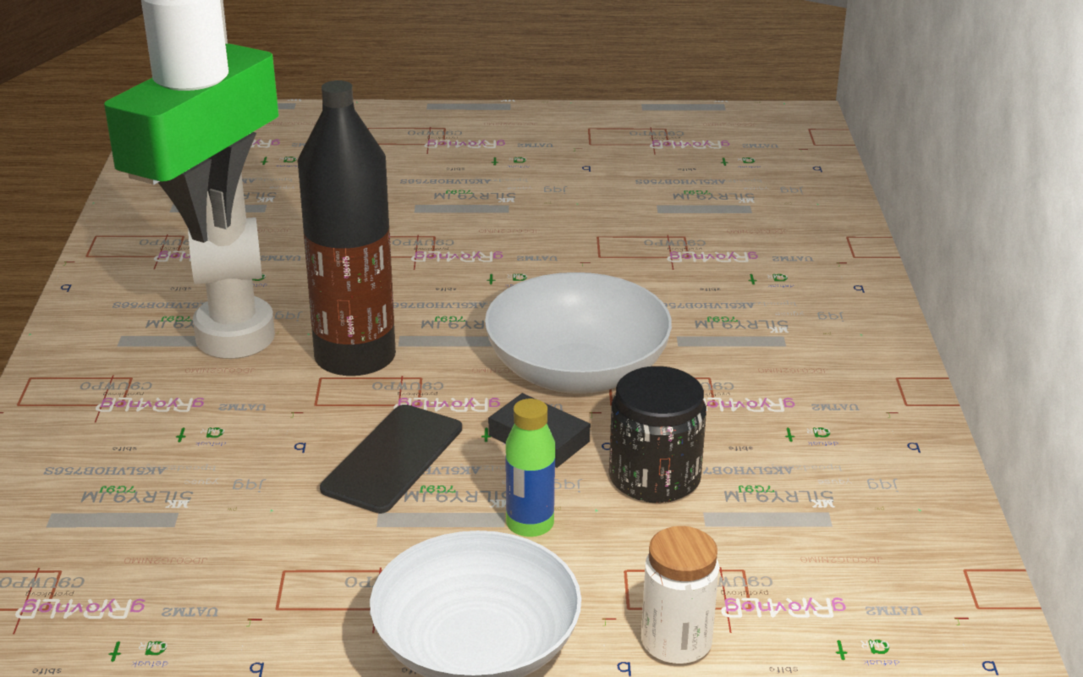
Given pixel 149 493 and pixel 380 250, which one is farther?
pixel 380 250

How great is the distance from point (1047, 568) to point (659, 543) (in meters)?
0.351

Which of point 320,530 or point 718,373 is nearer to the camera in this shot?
point 320,530

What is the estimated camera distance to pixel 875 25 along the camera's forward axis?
202.2 centimetres

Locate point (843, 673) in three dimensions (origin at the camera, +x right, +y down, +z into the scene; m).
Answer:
(0.251, 0.277, 1.308)

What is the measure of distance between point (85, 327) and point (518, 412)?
0.603 meters

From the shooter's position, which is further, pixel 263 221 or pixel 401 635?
pixel 263 221

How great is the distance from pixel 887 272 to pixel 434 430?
61.2 centimetres

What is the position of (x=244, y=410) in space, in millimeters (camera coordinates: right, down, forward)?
(-303, 74, 1614)

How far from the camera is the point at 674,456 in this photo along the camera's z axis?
1.458m

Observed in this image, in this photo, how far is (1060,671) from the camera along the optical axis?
4.302ft

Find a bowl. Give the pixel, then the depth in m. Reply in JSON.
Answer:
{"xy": [475, 605], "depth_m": 1.366}

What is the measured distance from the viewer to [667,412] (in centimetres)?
143.8

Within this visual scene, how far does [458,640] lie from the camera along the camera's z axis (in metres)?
1.331

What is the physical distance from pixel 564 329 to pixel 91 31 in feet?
10.921

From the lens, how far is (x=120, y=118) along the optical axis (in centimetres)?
112.7

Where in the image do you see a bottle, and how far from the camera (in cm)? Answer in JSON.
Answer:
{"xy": [530, 470], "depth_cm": 140.9}

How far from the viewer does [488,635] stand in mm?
1336

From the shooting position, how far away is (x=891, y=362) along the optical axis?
169.7 cm
